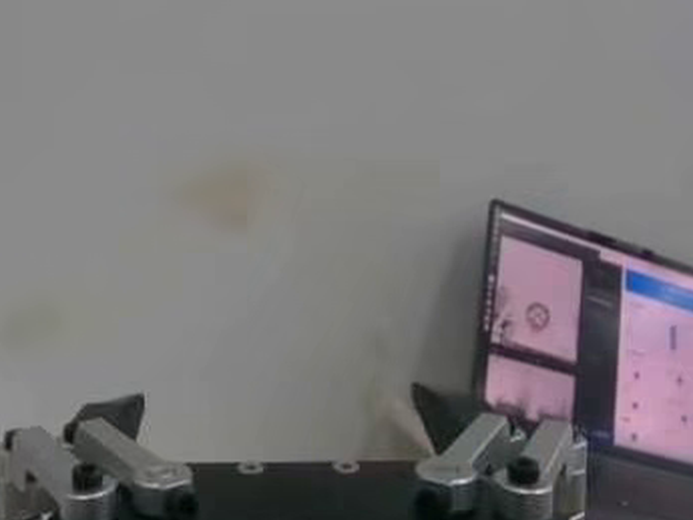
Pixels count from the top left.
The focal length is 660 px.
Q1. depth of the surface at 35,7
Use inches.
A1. 23.2

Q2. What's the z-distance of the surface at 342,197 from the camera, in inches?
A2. 28.2

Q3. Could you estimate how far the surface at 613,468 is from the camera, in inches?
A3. 28.8

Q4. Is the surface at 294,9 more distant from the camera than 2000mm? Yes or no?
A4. No

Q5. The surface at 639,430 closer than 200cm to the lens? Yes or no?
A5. Yes

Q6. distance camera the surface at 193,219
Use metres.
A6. 0.665

